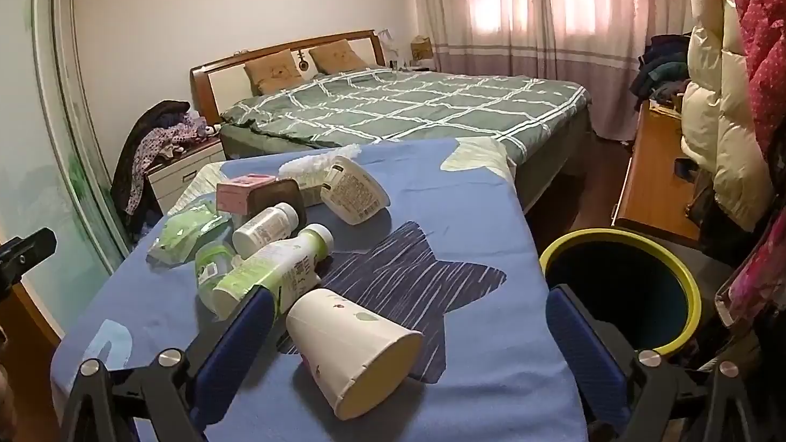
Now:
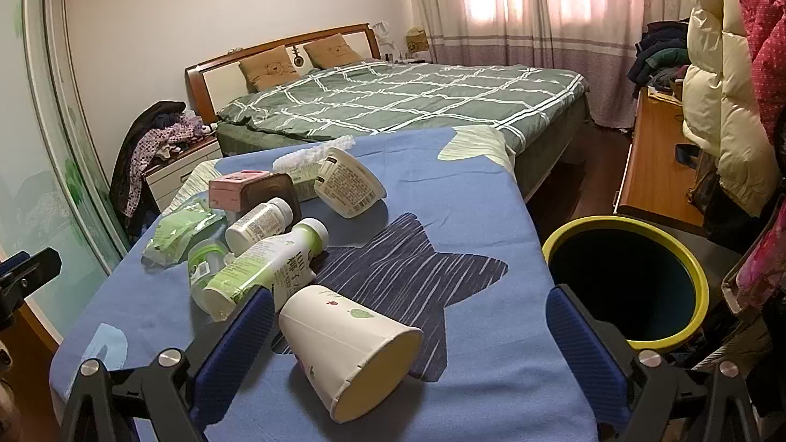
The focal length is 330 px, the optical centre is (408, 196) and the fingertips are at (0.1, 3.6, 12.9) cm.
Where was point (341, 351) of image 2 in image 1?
[346, 352]
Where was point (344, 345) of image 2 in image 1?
[349, 346]
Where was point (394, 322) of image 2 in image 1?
[397, 326]
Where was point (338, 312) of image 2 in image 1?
[344, 315]
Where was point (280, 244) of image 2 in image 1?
[288, 249]
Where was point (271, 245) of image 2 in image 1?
[279, 249]
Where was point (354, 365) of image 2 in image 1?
[359, 364]
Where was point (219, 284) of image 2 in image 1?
[228, 285]
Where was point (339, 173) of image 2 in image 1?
[345, 181]
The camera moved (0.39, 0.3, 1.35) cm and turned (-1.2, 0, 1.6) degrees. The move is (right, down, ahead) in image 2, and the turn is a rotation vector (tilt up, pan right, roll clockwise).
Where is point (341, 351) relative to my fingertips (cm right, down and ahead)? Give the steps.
Match in image 1: (346, 352)
Lens distortion: too large to triangulate
Depth by eye ≈ 18.4 cm
Right of the camera ≈ -4.1 cm
Down from the camera ≈ 9.5 cm
Offset = (right, down, depth) − fingertips = (-4.1, 9.5, 18.4) − (0.1, 3.6, 12.9) = (-4.2, 5.9, 5.5) cm
Between the fingers? no
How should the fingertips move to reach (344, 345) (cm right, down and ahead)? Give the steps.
Match in image 1: (349, 346)
Lens distortion: too large to triangulate
Depth by eye ≈ 18.7 cm
Right of the camera ≈ -4.0 cm
Down from the camera ≈ 9.2 cm
Offset = (right, down, depth) − fingertips = (-4.0, 9.2, 18.7) − (0.1, 3.6, 12.9) = (-4.1, 5.6, 5.8) cm
Between the fingers? no
